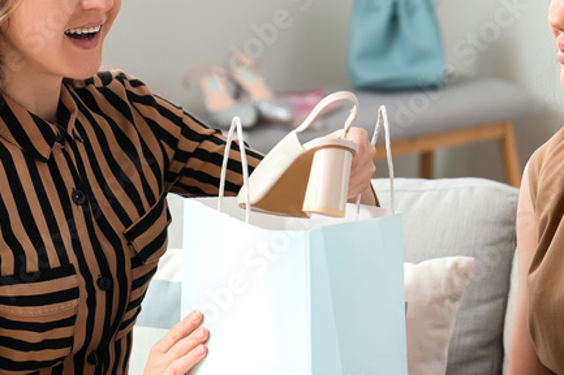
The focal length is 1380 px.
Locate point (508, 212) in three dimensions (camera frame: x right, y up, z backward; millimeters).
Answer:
(344, -38, -2075)

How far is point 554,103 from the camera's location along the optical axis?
4238 mm

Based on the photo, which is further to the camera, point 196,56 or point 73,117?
point 196,56

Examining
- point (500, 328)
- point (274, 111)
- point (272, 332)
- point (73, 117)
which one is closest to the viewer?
point (272, 332)

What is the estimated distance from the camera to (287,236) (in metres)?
1.34

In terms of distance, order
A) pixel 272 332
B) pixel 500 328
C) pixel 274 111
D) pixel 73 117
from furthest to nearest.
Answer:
pixel 274 111
pixel 500 328
pixel 73 117
pixel 272 332

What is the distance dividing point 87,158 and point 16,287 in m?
0.20

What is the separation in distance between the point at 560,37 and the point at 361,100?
7.91 feet

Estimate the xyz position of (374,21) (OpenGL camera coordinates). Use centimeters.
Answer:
(27, 49, -409)

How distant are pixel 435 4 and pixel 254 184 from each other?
10.1ft

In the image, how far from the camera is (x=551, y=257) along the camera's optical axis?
5.46 ft

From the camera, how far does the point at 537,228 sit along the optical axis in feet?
5.67

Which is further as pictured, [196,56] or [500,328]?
[196,56]

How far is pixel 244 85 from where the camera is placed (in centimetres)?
392

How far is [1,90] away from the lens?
5.43ft

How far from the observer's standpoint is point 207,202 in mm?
1576

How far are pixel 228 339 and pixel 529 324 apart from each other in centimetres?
46

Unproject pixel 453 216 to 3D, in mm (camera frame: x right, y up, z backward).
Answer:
(262, -44, -2087)

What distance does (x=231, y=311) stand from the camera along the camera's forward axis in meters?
1.41

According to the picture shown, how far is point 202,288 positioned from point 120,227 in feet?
0.91

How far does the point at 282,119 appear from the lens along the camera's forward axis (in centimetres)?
378

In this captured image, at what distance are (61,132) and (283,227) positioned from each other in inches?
12.2

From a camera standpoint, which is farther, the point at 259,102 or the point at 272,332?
the point at 259,102
